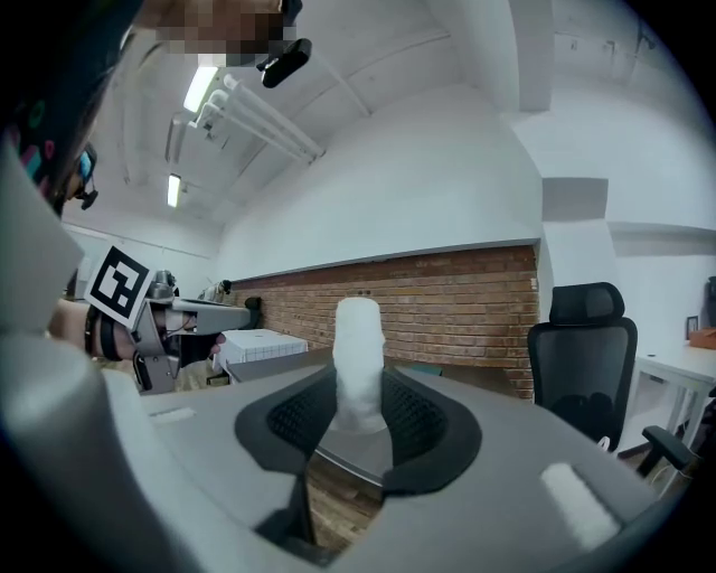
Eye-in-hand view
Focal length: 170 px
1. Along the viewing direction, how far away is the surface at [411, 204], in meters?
0.95 m
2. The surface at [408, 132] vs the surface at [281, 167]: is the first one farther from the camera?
nope
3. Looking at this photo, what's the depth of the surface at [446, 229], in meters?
0.82 m
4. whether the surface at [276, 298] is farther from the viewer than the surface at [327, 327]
yep
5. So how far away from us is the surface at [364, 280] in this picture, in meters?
1.21 m
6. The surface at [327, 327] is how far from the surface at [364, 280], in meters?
0.50 m
